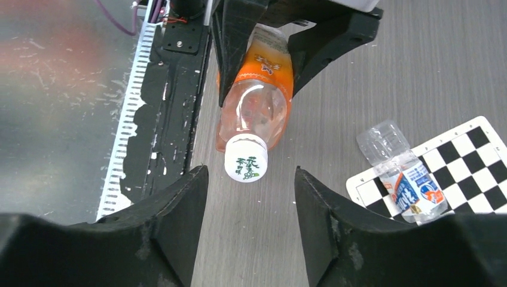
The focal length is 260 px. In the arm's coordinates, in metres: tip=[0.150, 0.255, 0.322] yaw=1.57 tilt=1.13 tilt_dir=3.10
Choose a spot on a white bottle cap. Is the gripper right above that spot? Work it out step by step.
White bottle cap: pixel (245, 164)
Where the gripper would land: (245, 179)
Offset right in the picture ≈ -0.001 m
Offset up in the picture ≈ 0.009 m
Picture right, in the arm's axes = (cos(yaw), sin(yaw)) = (cos(1.57), sin(1.57)) = (0.001, 1.000)
Picture up, in the arm's axes = (-sin(yaw), cos(yaw)) = (-1.000, 0.001)
Move = offset right · picture right + offset up · picture up = -0.001 · (0.001, 1.000) + 0.009 · (-1.000, 0.001) = (-0.009, -0.001) m
New position = tip + move = (0.150, 0.255) + (-0.009, -0.001) = (0.141, 0.254) m
Length of the move = √((-0.009)² + (-0.001)²) = 0.009 m
Lined up (within 0.02 m)? 0.009 < 0.02, so yes
